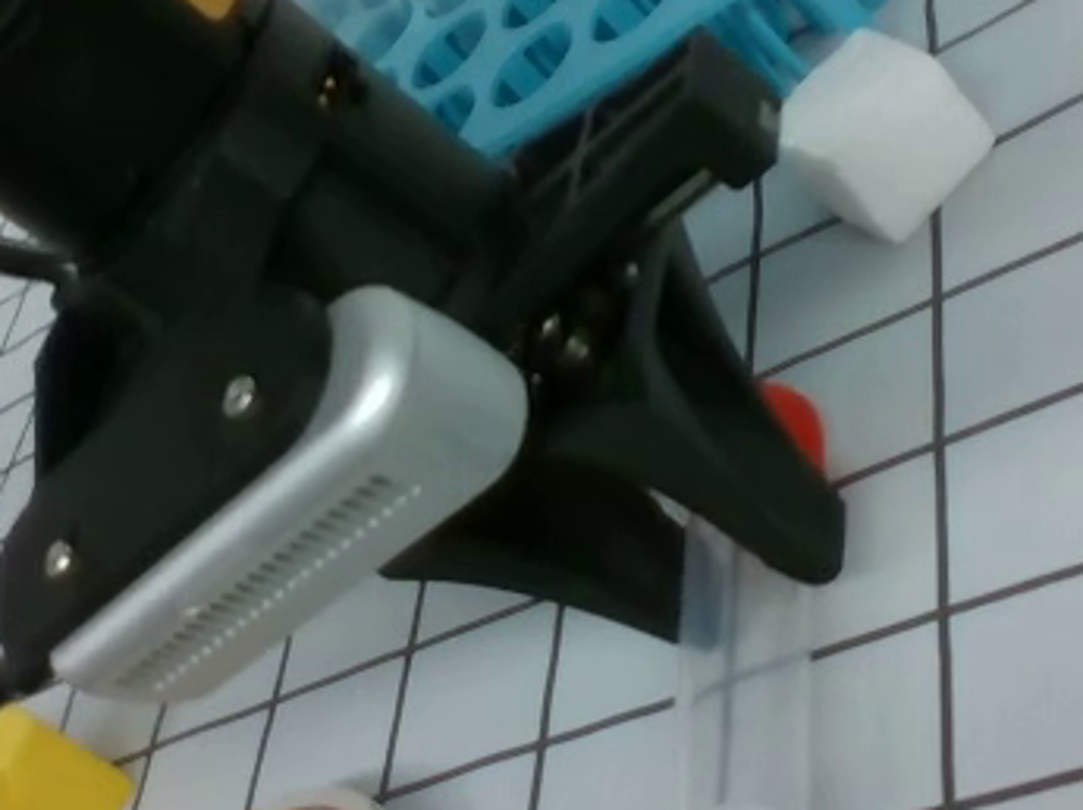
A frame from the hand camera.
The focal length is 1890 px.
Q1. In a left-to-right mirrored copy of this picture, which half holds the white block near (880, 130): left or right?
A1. Left

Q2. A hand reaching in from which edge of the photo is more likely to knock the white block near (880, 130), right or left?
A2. Right

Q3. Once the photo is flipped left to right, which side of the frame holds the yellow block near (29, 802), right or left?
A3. Right

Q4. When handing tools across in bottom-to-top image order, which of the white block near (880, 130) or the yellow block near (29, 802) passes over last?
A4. The white block

